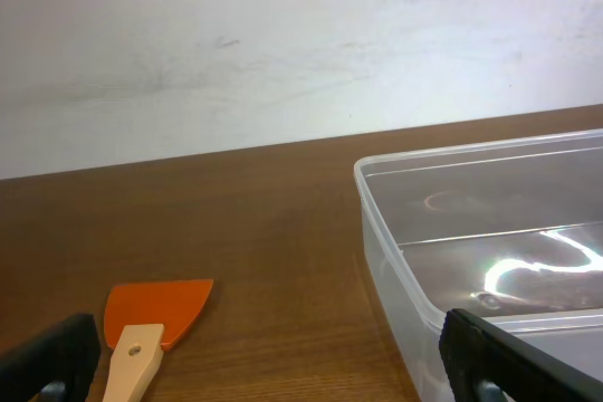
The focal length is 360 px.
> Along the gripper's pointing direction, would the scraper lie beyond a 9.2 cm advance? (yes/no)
yes
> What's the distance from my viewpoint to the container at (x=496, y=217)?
Its depth is about 35.1 cm.
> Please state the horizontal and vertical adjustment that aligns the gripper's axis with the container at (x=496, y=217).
To line the gripper up with the container at (x=496, y=217) in its own frame, it should move 21.8 cm to the right and 9.5 cm down.
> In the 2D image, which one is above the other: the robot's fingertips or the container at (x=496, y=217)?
The container at (x=496, y=217) appears above the robot's fingertips in the 2D image.
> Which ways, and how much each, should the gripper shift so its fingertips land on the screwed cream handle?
10.2 cm to the left, 15.1 cm down and 11.9 cm forward to reach the screwed cream handle.
